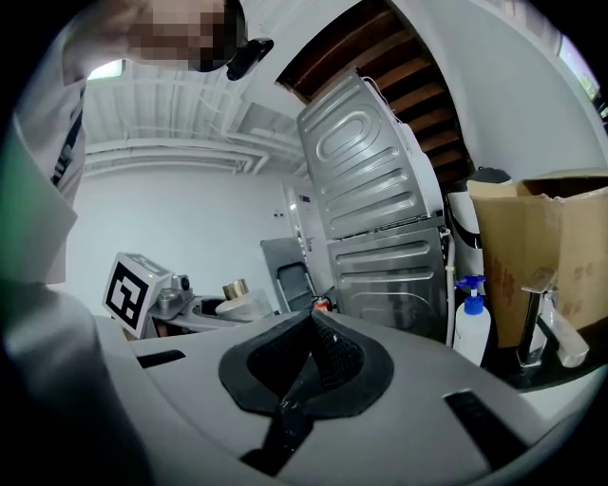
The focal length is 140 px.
Input: Depth-wise, the point at 249,232 or the point at 329,281: which comes first?
Output: the point at 249,232
Input: What's the depth of the bottle at 241,302 in this frame?
Output: 14 centimeters
Input: Not the pixel distance, the real one: how far is the point at 278,126 from the point at 232,158?
Output: 77 centimeters
